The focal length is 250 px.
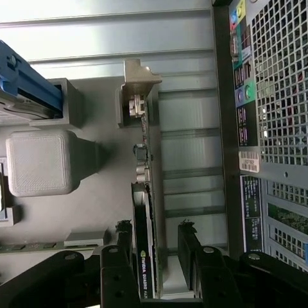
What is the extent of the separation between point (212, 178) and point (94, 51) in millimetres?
174

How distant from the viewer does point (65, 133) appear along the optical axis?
0.108 metres

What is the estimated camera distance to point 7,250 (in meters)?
0.219

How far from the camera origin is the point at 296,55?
0.502 ft

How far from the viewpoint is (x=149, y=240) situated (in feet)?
0.572

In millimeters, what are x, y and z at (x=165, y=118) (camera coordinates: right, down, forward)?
(12, -36, 255)

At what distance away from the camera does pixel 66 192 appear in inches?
4.27

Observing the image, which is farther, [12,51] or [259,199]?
[259,199]

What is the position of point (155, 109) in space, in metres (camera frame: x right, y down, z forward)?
(0.001, -0.044, 0.250)

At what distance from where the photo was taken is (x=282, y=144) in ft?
0.581

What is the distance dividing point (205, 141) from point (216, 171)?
3.2cm

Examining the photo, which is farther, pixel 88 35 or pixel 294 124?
pixel 88 35

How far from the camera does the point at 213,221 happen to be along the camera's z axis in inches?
10.21

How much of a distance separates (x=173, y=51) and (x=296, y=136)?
5.83 inches

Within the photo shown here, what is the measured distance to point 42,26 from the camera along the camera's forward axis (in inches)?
9.74

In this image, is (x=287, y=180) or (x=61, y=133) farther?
(x=287, y=180)

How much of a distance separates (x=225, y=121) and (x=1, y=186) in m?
0.218
